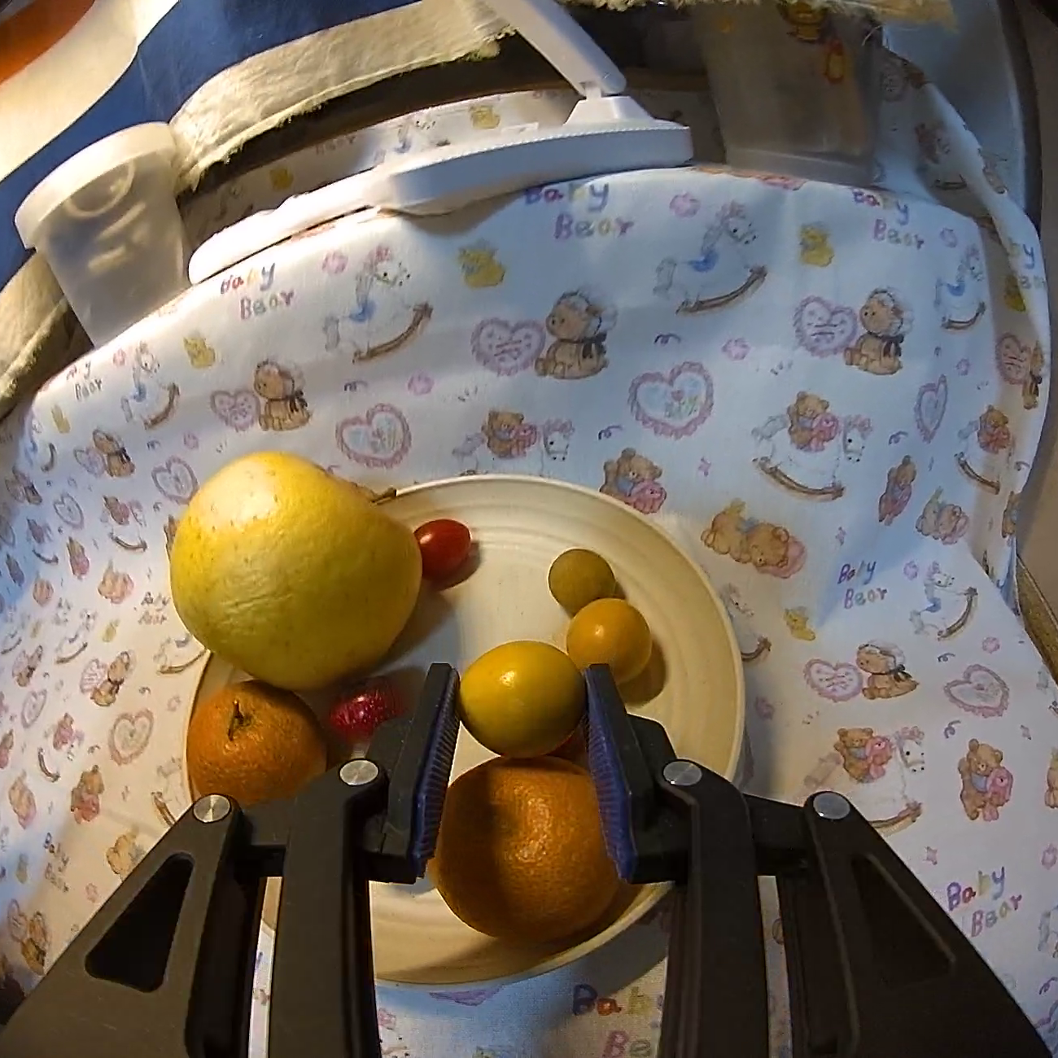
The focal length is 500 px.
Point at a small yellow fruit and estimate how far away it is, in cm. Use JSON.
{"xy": [522, 692], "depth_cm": 10.6}
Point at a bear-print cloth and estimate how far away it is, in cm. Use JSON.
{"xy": [829, 424], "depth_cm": 17.3}
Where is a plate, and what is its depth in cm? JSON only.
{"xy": [522, 523], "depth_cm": 21.1}
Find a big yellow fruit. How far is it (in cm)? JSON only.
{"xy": [296, 578], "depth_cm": 12.9}
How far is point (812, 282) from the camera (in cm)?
15.1
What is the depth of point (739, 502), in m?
0.203
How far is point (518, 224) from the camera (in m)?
0.149
